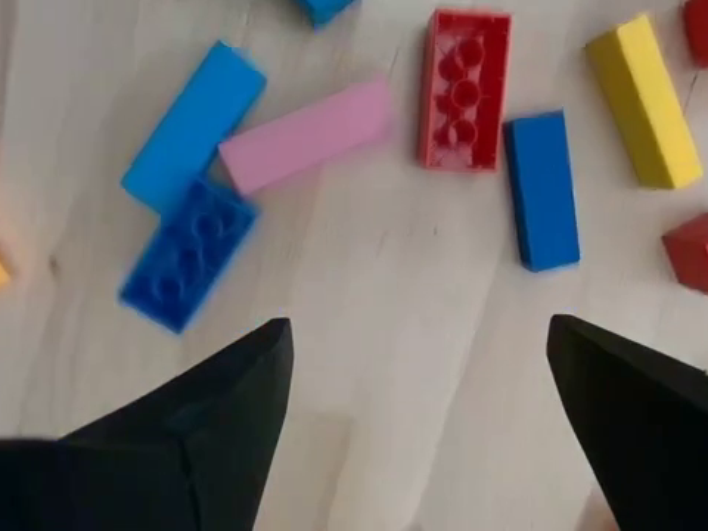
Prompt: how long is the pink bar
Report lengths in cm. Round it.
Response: Roughly 7cm

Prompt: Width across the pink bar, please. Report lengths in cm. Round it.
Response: Roughly 2cm

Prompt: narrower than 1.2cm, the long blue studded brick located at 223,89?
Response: No

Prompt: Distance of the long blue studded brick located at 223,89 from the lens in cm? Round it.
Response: Roughly 20cm

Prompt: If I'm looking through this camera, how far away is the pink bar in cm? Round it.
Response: Roughly 21cm

